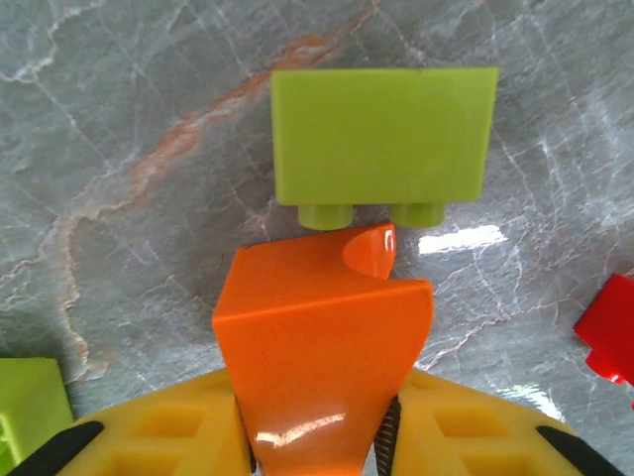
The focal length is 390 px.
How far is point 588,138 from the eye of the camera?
87 millimetres

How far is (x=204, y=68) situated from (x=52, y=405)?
0.310 feet

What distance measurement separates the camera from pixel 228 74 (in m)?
0.081

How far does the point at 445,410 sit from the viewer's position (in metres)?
0.069

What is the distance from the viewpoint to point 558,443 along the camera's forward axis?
5.8 cm

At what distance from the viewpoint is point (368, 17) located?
0.254ft

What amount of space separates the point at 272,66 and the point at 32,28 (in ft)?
0.159

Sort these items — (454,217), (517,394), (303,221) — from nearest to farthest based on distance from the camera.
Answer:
(303,221)
(454,217)
(517,394)

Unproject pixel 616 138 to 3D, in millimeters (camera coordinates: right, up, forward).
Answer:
(69, 23, 87)

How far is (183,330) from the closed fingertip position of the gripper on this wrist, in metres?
0.038

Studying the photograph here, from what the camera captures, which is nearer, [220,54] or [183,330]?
[220,54]

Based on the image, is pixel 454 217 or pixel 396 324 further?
pixel 454 217

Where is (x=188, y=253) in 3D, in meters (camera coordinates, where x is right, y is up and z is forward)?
(-0.030, -0.004, 0.096)

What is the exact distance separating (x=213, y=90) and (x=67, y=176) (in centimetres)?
3.9

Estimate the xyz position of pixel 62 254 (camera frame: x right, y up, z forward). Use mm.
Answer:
(-62, -4, 95)

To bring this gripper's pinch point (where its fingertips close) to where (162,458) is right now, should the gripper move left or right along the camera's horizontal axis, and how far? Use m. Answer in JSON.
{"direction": "left", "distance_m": 0.023}

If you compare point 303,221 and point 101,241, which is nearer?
point 303,221

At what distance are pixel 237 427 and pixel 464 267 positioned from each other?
0.065 metres

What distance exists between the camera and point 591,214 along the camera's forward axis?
0.094 metres

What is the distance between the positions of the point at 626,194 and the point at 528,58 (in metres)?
0.042

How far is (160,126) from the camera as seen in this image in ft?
0.278

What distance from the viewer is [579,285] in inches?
3.97

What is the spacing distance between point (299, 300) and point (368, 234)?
0.096ft

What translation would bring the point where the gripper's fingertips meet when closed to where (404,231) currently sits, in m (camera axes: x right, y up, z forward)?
(0.021, 0.036, 0.001)

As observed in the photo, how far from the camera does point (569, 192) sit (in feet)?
0.300

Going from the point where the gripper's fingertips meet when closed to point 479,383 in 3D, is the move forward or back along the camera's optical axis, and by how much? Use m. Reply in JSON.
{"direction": "forward", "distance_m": 0.019}

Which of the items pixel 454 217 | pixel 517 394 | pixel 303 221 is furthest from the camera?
pixel 517 394
